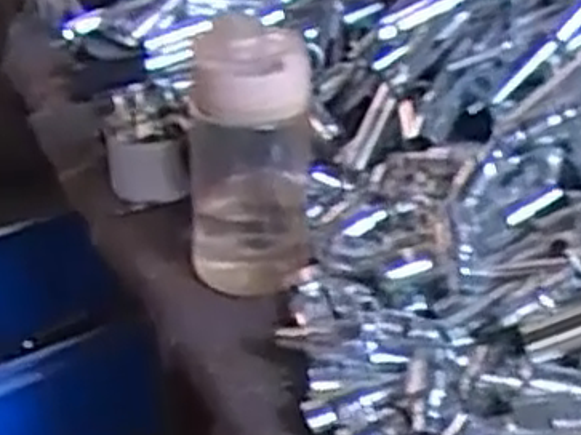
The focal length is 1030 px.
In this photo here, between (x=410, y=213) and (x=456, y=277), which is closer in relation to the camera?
(x=456, y=277)

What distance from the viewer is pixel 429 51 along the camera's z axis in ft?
2.321

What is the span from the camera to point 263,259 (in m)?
0.659

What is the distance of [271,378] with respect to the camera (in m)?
0.554

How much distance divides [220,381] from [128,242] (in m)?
0.196

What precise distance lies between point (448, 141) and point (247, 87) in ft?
0.472

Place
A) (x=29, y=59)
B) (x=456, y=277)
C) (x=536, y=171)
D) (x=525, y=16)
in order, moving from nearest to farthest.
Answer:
(x=456, y=277), (x=536, y=171), (x=525, y=16), (x=29, y=59)

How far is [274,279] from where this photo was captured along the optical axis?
640 millimetres

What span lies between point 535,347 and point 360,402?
0.088m

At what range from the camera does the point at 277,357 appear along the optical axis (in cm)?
56.3

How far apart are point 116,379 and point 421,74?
408mm

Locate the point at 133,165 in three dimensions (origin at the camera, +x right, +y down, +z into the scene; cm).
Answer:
(-11.3, -3.8, 74.6)

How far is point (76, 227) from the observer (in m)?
1.151

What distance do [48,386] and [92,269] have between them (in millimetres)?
244

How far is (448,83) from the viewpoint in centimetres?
65.5

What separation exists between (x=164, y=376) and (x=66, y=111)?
250 mm

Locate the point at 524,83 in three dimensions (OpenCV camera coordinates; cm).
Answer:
(14.8, -8.5, 64.9)

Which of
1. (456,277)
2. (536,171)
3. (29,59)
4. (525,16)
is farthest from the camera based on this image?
(29,59)

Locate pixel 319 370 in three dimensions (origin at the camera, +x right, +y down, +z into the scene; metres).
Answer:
(0.015, 0.079, 0.534)

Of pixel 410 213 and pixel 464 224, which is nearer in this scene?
pixel 464 224

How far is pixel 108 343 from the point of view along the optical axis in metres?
0.909

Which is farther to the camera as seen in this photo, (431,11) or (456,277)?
(431,11)

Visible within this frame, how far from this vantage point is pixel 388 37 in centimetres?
75.0
